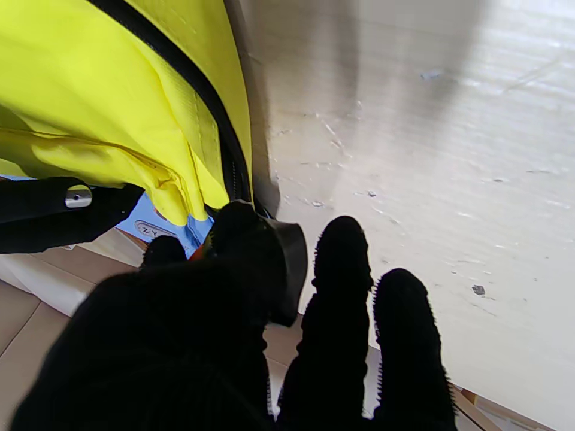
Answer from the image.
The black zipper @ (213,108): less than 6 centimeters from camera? nope
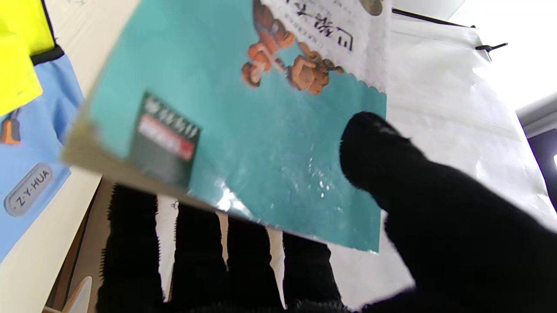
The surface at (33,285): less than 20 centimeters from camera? nope
